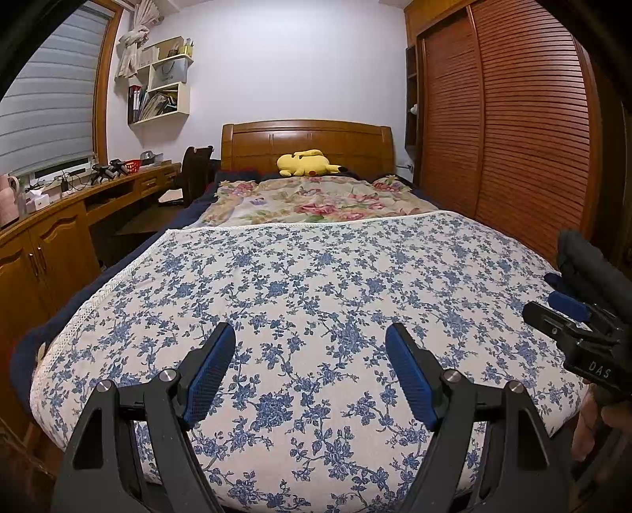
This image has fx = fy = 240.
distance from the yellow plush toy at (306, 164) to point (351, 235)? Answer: Measured point to point, the yellow plush toy at (306, 164) and point (351, 235) are 106.6 cm apart.
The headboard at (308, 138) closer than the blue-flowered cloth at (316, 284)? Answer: no
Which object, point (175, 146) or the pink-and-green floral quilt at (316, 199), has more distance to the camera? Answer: Of point (175, 146) and the pink-and-green floral quilt at (316, 199), the one with the larger depth is point (175, 146).
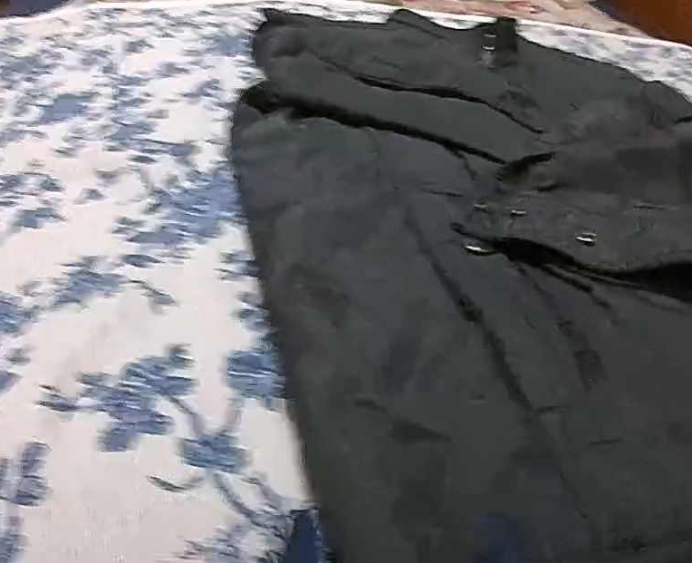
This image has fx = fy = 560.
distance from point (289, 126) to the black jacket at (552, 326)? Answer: Measured point to point, point (289, 126) and the black jacket at (552, 326) are 20.6 cm apart.
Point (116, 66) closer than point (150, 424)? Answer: no
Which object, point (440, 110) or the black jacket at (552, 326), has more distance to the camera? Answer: Of point (440, 110) and the black jacket at (552, 326), the one with the larger depth is point (440, 110).
